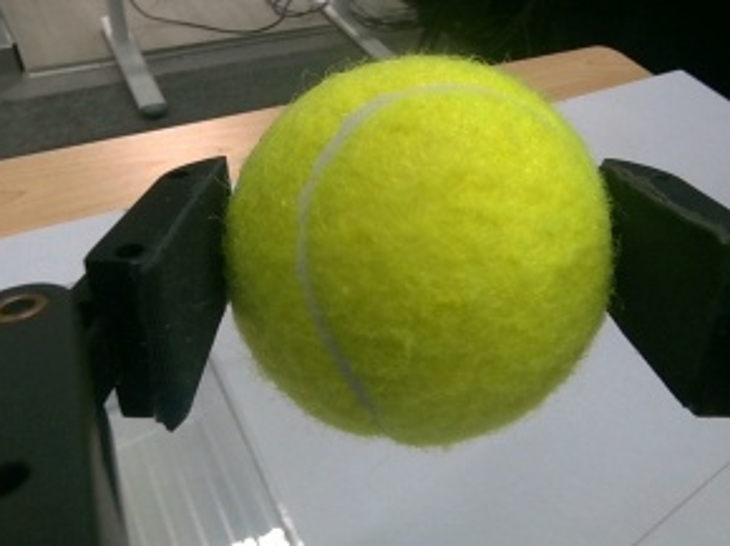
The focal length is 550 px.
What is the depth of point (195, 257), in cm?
9.0
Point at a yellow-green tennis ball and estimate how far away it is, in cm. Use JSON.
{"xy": [419, 227], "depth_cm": 8.0}
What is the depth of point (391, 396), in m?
0.087
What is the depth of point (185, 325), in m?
0.086
